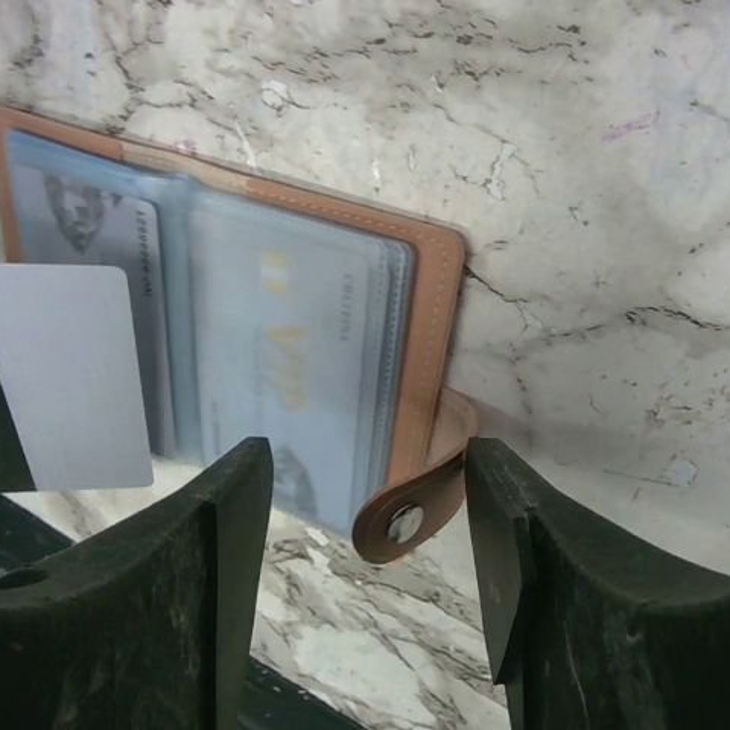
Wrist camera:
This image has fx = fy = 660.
Determine whether the leather cover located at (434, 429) is positioned to the right of the gripper in the frame. yes
How far should I advance the hand so its fingertips are level with the leather cover? That'd be 1.7 centimetres.
Determine how far the end effector tips are from the card holder located at (406, 510). About 1.6 centimetres.
